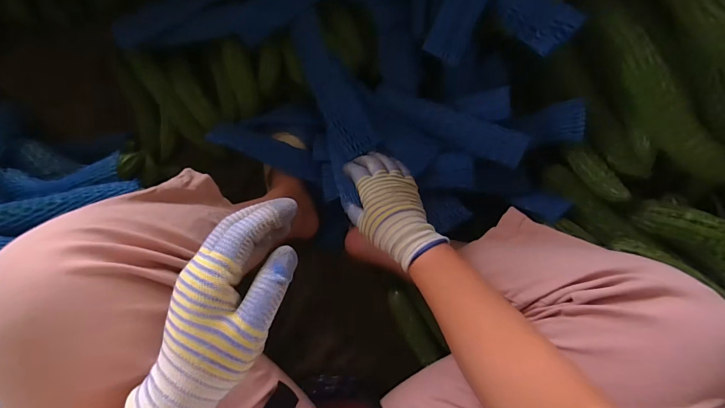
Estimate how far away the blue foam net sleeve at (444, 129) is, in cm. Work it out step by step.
Endpoints: (376, 95), (527, 149)
True size ≈ 24.5 cm
Apparent size = sqrt((527 - 376)^2 + (149 - 95)^2) = 160 px
Focal length ≈ 360 px
Depth = focal length * true size / apparent size = 360 * 24.5 / 160 = 55.1 cm
